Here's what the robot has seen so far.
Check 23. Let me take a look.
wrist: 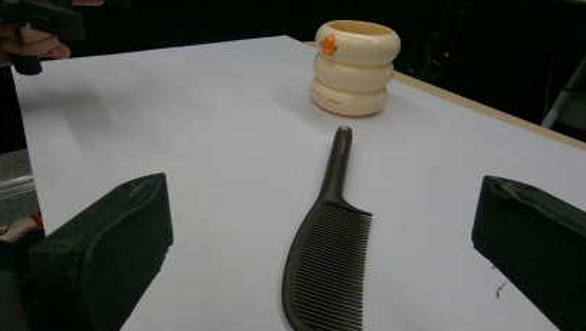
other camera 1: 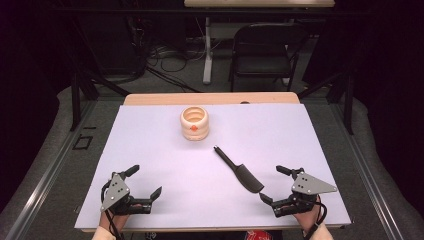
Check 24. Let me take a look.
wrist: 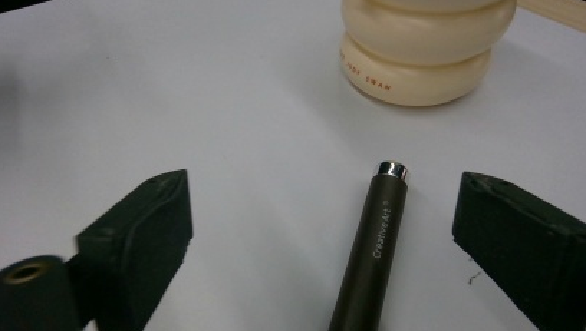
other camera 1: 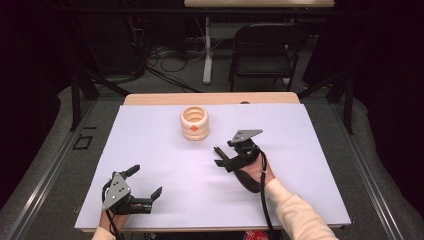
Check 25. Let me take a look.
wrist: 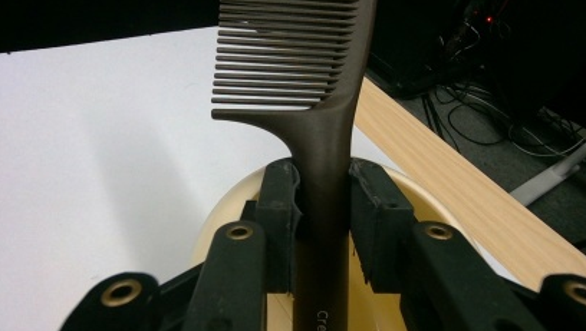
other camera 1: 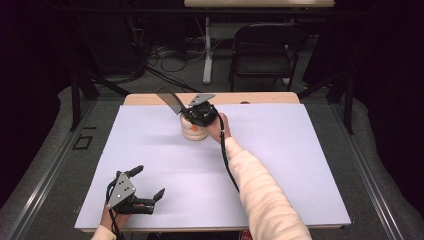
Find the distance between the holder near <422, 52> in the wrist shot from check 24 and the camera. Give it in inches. 6.8
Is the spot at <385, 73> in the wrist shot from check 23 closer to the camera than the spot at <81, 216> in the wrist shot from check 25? No
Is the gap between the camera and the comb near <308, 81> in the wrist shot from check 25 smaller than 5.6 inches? Yes
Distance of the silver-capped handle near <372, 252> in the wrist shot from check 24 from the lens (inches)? 5.3
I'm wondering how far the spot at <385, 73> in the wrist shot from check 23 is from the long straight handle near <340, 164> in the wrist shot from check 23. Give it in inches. 6.1
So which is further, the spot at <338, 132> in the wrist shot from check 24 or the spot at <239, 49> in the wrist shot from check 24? spot at <239, 49> in the wrist shot from check 24
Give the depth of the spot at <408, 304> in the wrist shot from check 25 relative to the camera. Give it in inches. 2.7
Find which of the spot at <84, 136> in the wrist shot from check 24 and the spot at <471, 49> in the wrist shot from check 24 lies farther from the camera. spot at <84, 136> in the wrist shot from check 24
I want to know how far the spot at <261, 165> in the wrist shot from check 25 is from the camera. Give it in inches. 9.7
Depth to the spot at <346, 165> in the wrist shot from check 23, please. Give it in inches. 11.5
